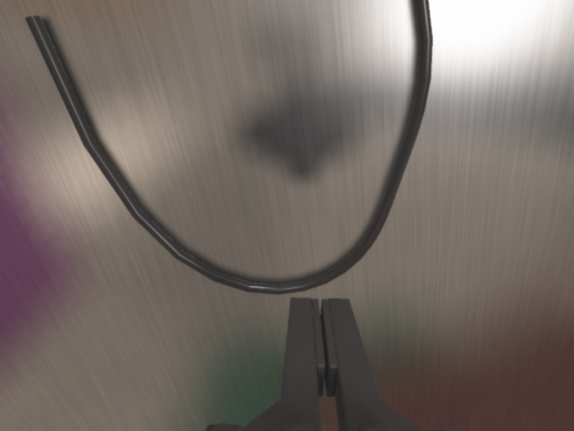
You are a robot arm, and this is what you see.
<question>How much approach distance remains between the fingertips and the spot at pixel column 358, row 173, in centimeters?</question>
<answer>Looks like 7.1 cm.</answer>
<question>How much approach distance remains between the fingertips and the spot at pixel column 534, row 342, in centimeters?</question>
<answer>Looks like 7.3 cm.</answer>
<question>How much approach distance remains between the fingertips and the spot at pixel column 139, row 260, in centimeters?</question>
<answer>Looks like 7.0 cm.</answer>
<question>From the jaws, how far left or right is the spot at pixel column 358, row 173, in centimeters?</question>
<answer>2.3 cm to the right, approximately.</answer>
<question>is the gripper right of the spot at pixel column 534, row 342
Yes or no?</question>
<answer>No.</answer>
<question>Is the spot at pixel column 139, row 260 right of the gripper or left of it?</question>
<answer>Left, that's it.</answer>
